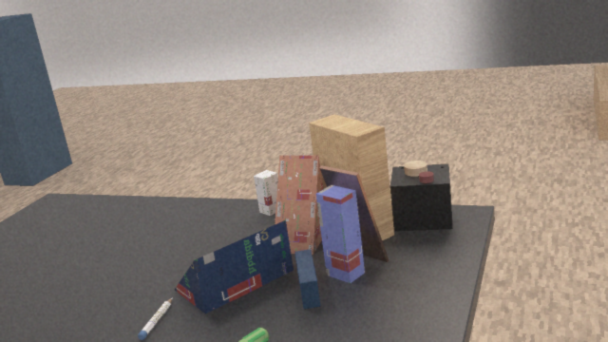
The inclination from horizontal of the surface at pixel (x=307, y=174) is 57°.
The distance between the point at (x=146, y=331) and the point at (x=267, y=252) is 19 cm.
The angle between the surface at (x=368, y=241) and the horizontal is 73°.
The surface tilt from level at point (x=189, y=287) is 90°.
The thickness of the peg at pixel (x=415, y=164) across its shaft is 4 cm.
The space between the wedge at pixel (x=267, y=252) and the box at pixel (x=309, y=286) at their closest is 2 cm.
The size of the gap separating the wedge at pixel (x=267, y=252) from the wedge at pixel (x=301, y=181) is 1 cm.
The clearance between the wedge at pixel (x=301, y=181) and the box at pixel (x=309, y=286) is 6 cm.
